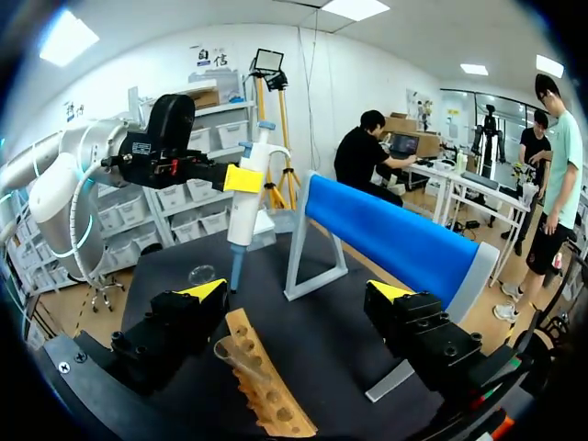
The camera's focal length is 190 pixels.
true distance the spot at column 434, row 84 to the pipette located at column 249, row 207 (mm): 5972
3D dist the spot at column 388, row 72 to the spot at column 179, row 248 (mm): 4077
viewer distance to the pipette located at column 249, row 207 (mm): 211
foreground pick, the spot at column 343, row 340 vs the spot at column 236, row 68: spot at column 343, row 340
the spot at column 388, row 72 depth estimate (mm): 2633
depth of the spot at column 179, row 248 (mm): 622
